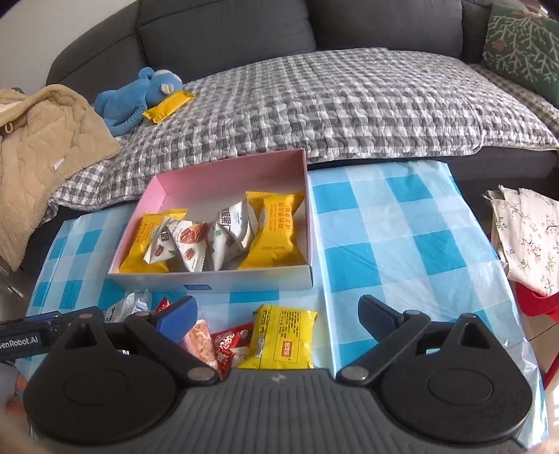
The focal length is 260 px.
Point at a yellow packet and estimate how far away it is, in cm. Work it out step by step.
Position in the image: (283, 339)
Edge pixels: (251, 336), (312, 342)
Size in the image = √((312 − 251)² + (342 − 336)²) = 61 px
True size ≈ 5.2 cm
Distance = focal length × true size / size in the image = 260 × 5.2 / 61 = 22.2 cm
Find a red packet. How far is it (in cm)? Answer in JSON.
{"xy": [232, 344], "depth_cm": 21.9}
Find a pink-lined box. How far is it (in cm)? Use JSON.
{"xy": [224, 175], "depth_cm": 39.7}
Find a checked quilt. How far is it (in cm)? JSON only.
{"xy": [332, 101], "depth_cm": 38.6}
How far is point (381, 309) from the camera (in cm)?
9.9
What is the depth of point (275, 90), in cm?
45.4
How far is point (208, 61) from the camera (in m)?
0.68
